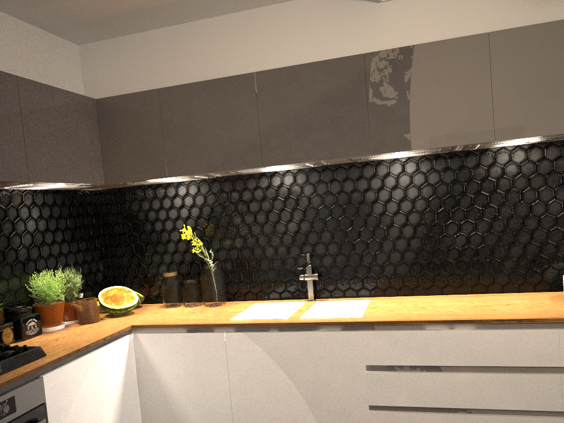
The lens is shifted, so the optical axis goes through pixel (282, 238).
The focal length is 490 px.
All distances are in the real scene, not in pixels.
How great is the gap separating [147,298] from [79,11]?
1.85 m

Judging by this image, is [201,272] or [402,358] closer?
[402,358]

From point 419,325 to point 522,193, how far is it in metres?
1.00

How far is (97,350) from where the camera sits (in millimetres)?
2474

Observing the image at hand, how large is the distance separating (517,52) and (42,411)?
2720mm

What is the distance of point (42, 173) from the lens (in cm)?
253

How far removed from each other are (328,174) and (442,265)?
864 millimetres

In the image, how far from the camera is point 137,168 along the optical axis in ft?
9.70

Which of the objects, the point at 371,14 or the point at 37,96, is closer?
the point at 37,96

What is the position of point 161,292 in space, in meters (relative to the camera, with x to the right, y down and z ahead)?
(-0.83, 0.38, 3.37)

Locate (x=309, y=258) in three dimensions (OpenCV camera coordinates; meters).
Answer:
(0.17, 0.12, 3.00)

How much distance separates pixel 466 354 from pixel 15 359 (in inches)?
79.4

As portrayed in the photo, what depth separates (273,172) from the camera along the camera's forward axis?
121 inches

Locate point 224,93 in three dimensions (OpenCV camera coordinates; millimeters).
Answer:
(-323, -821, 2761)

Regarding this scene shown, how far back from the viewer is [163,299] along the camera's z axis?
3197 millimetres

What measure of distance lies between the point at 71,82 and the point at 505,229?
292 cm

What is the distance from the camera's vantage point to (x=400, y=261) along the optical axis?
9.53 ft

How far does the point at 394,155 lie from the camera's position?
2.70 metres

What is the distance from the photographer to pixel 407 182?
2856 mm

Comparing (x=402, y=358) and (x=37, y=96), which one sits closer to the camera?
(x=402, y=358)

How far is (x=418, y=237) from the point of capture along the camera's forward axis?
2.87 metres

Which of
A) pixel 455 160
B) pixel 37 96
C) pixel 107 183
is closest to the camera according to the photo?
pixel 37 96

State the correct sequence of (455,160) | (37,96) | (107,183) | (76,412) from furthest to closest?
(107,183), (455,160), (37,96), (76,412)
